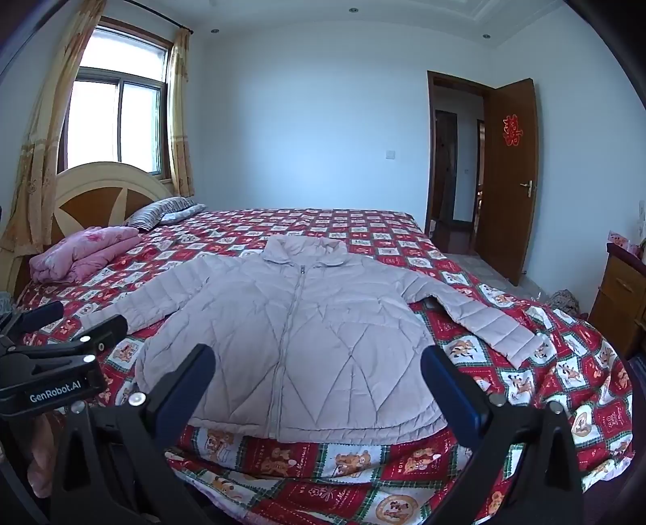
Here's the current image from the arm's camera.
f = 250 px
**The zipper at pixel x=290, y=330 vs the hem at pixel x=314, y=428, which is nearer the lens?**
the hem

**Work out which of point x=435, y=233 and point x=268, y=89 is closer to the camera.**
point x=268, y=89

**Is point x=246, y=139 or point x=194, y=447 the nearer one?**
point x=194, y=447

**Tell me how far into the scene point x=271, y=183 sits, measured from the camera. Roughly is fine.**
2517 mm

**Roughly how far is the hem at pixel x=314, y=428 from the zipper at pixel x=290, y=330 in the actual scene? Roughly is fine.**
188 mm

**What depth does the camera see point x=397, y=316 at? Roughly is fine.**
420 mm

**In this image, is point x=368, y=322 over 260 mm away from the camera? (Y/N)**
Y

